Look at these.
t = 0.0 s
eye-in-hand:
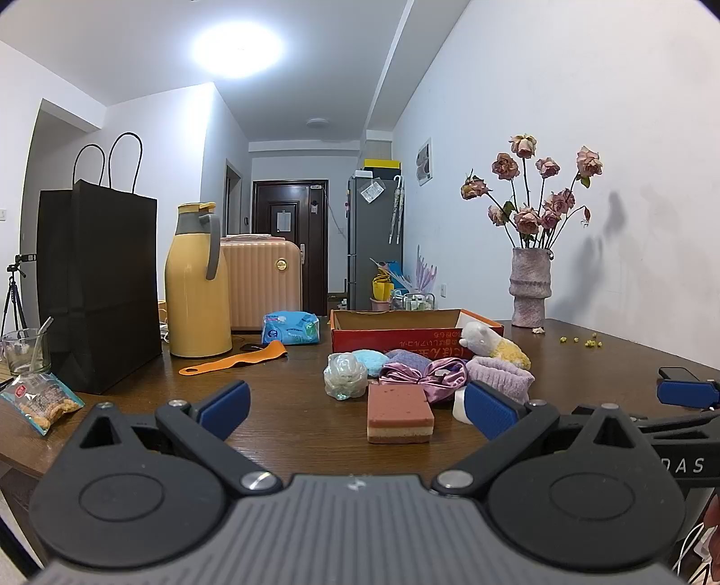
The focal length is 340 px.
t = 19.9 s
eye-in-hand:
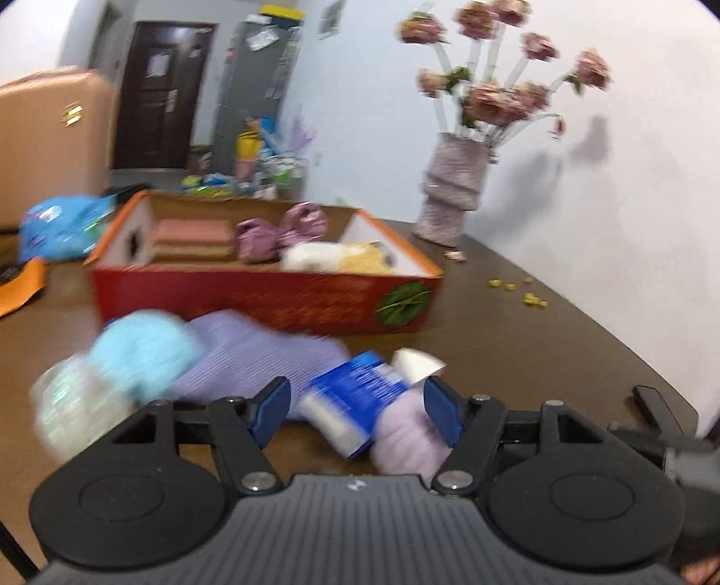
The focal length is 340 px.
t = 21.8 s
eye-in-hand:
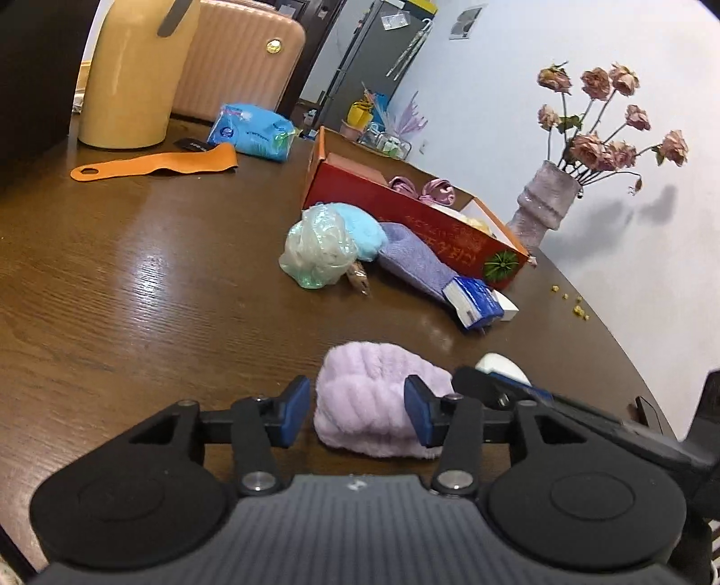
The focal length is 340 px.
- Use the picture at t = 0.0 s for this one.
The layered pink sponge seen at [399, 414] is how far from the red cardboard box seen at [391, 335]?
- 24.7 cm
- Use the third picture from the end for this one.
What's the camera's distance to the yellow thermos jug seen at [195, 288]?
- 58.4 cm
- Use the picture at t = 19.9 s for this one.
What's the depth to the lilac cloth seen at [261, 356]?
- 21.6 cm
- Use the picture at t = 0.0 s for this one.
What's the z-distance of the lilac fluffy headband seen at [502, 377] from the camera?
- 39.3 cm
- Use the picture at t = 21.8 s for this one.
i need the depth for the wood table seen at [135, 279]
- 19.7 cm
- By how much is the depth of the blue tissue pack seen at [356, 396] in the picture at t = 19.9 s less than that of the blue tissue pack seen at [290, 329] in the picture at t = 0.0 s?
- 52.3 cm
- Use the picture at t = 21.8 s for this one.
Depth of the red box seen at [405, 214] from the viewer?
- 38.2 cm
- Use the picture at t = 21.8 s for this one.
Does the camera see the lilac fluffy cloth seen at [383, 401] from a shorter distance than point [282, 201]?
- yes
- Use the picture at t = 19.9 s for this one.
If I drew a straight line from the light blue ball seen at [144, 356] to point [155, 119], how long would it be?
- 462.3 cm
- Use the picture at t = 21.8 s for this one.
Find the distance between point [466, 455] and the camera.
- 6.8 cm
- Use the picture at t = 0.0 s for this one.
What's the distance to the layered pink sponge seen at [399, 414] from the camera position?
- 33.9 cm
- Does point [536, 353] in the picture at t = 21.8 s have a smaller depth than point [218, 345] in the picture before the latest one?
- no
